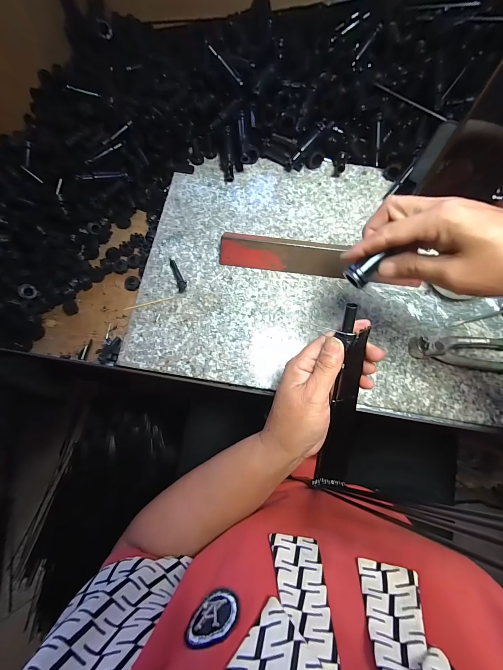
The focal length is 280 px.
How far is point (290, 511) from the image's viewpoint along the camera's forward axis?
0.961 ft

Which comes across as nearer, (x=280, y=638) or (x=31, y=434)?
(x=280, y=638)

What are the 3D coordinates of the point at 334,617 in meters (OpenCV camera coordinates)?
(0.054, 0.184, 0.186)

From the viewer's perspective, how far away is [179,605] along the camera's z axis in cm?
20.0

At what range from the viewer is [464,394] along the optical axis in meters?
0.325

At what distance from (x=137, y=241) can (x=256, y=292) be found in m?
0.190

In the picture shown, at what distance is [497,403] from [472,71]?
1.409 ft

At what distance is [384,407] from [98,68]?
693 mm

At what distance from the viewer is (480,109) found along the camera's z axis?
304mm

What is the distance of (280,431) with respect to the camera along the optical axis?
23.6 cm

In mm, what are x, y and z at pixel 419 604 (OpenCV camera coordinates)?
(114, 182, 193)

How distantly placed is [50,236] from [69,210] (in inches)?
1.93

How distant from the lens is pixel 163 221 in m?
0.384

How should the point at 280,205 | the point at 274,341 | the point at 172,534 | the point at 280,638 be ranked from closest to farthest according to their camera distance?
the point at 280,638 < the point at 172,534 < the point at 274,341 < the point at 280,205

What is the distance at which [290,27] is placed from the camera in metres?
0.401

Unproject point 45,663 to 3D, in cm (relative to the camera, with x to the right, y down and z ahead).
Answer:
(-12.0, 19.1, 16.5)

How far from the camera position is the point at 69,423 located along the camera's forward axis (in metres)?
1.074

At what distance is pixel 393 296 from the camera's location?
358 mm

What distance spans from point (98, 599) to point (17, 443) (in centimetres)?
112.4

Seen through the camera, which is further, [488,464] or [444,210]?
[488,464]

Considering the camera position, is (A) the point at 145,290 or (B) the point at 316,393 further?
(A) the point at 145,290

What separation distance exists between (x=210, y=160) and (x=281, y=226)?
15.9 cm

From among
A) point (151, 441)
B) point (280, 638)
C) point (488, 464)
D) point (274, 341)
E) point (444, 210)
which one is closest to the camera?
point (280, 638)
